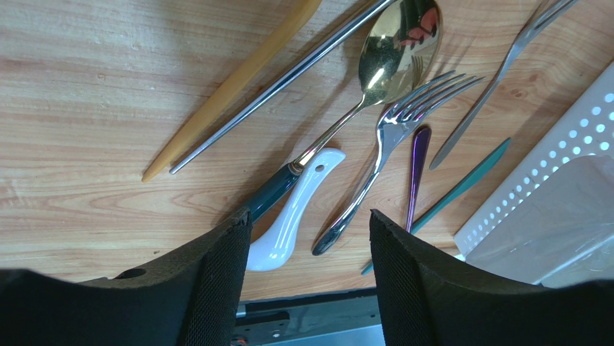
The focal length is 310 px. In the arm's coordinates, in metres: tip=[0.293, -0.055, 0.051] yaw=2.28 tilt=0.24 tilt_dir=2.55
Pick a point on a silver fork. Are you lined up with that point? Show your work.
Silver fork: at (401, 118)
Going straight down, the gripper lands at: (296, 165)
Offset right in the image ≈ 0.062 m
Offset up in the image ≈ 0.018 m
Image right, in the arm's axes = (cos(yaw), sin(yaw)) = (cos(2.28), sin(2.28)) = (-0.651, 0.759)
Image up, in the arm's axes = (-sin(yaw), cos(yaw)) = (-0.759, -0.651)
Move = offset right × image right + offset up × image up = 0.062 × (-0.651, 0.759) + 0.018 × (-0.759, -0.651) = (-0.054, 0.035) m
Target = tip + move = (0.293, -0.055) + (-0.054, 0.035) = (0.239, -0.020) m
Distance to move = √((-0.054)² + 0.035²) = 0.064 m
Lined up (within 0.02 m)? 0.064 ≥ 0.02, so no
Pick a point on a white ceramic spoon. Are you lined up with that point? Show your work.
White ceramic spoon: at (271, 249)
Going straight down, the gripper lands at: (296, 165)
Offset right in the image ≈ -0.021 m
Offset up in the image ≈ -0.077 m
Image right, in the arm's axes = (cos(yaw), sin(yaw)) = (cos(2.28), sin(2.28)) = (-0.651, 0.759)
Image up, in the arm's axes = (-sin(yaw), cos(yaw)) = (-0.759, -0.651)
Move = offset right × image right + offset up × image up = -0.021 × (-0.651, 0.759) + (-0.077) × (-0.759, -0.651) = (0.072, 0.034) m
Target = tip + move = (0.293, -0.055) + (0.072, 0.034) = (0.365, -0.021) m
Distance to move = √(0.072² + 0.034²) = 0.080 m
Lined up (within 0.02 m)? 0.080 ≥ 0.02, so no
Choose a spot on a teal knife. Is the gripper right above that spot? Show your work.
Teal knife: at (478, 172)
Going straight down, the gripper lands at: (296, 165)
Offset right in the image ≈ 0.140 m
Offset up in the image ≈ -0.045 m
Image right, in the arm's axes = (cos(yaw), sin(yaw)) = (cos(2.28), sin(2.28)) = (-0.651, 0.759)
Image up, in the arm's axes = (-sin(yaw), cos(yaw)) = (-0.759, -0.651)
Move = offset right × image right + offset up × image up = 0.140 × (-0.651, 0.759) + (-0.045) × (-0.759, -0.651) = (-0.057, 0.136) m
Target = tip + move = (0.293, -0.055) + (-0.057, 0.136) = (0.236, 0.081) m
Distance to move = √((-0.057)² + 0.136²) = 0.147 m
Lined up (within 0.02 m)? 0.147 ≥ 0.02, so no
